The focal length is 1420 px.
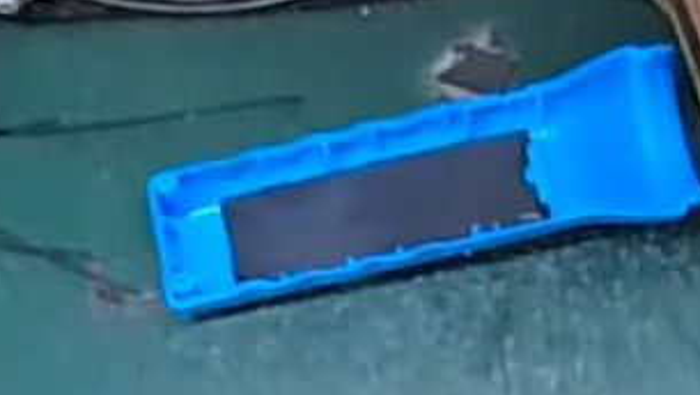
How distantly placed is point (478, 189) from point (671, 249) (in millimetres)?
59

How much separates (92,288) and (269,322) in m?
0.053

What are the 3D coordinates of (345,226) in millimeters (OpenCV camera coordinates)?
(-1, 8, 416)

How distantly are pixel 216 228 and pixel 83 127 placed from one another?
5.5cm

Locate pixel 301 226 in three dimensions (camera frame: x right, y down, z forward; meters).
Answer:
(-0.014, 0.008, 0.415)

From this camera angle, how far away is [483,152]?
41.3 cm

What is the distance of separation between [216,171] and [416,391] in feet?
0.278

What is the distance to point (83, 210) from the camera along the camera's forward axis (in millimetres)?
424

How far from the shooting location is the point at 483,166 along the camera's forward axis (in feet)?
1.354

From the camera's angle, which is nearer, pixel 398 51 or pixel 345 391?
pixel 345 391

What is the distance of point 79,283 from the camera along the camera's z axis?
41.5 centimetres

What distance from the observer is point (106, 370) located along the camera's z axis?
404 millimetres

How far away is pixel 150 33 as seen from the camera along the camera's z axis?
0.444 metres

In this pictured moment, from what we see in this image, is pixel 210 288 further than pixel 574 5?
No

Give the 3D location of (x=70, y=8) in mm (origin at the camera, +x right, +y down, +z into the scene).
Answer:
(-86, -58, 446)

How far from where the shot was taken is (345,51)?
440 millimetres

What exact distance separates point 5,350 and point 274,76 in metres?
0.113

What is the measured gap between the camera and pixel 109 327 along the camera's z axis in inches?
16.10

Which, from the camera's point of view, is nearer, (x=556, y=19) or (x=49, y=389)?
(x=49, y=389)

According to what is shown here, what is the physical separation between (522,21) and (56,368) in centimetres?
17.7

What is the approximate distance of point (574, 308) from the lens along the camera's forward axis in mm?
404
